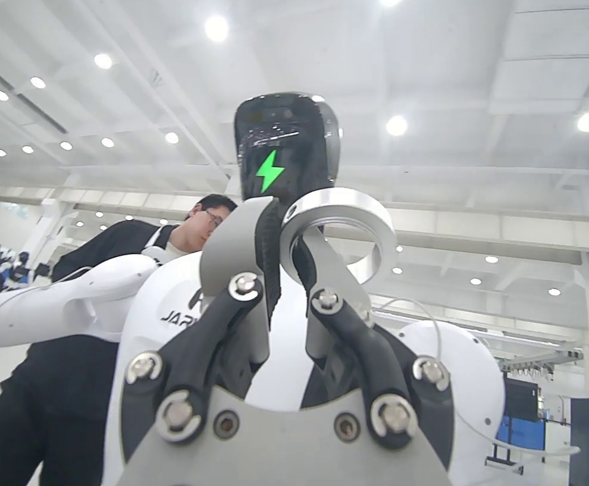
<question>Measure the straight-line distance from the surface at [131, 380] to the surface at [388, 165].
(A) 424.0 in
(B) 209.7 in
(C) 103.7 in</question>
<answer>B</answer>
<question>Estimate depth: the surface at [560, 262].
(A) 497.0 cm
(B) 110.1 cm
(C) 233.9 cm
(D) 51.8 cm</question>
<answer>A</answer>
